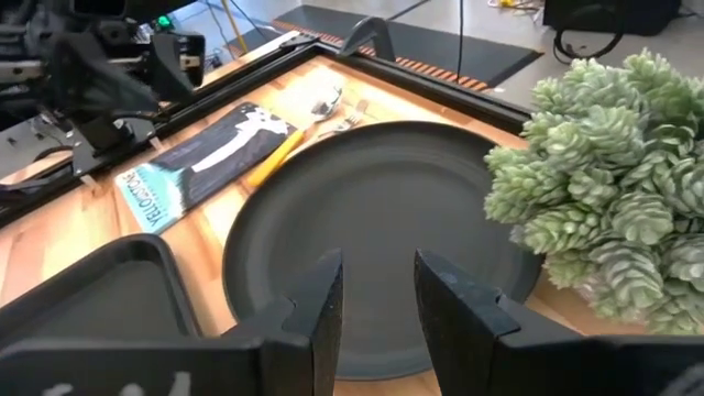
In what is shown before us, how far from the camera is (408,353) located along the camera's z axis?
9.20 inches

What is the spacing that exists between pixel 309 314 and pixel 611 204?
0.149 m

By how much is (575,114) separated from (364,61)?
1.283 feet

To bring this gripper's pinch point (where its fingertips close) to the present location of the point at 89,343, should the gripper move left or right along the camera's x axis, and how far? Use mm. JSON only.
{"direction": "left", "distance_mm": 36}

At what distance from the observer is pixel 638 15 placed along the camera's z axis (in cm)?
171.0

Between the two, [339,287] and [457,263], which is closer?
[339,287]

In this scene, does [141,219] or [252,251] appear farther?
[141,219]

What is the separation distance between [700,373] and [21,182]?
728mm

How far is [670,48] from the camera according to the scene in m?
1.642

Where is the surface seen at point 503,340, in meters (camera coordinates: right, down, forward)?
(0.026, 0.024, 0.060)

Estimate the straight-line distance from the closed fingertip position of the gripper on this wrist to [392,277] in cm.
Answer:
17.4

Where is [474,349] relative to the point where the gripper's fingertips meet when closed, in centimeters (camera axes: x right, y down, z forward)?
(1.4, 1.1, -3.9)

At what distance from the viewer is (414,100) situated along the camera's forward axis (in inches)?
17.37

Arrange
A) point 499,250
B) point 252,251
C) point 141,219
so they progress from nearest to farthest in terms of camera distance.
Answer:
1. point 499,250
2. point 252,251
3. point 141,219

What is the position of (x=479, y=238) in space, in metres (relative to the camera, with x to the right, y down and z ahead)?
(0.103, 0.030, 0.281)

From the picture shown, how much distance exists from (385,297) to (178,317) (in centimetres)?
16.7

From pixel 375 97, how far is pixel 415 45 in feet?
7.103

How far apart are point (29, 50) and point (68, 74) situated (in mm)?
29

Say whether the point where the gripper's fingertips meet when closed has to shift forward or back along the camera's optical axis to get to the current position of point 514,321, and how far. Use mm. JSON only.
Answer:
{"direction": "back", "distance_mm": 46}

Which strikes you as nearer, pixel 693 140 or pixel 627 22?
pixel 693 140

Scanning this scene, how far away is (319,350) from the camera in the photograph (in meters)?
0.064

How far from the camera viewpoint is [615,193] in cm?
15.4

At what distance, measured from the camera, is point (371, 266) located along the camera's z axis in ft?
0.946

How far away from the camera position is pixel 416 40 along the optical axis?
244.0cm

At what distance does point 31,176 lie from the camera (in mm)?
541

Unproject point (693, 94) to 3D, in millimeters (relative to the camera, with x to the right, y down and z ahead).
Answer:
(146, -45, 150)

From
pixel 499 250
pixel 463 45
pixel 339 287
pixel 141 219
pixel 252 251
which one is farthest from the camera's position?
pixel 463 45
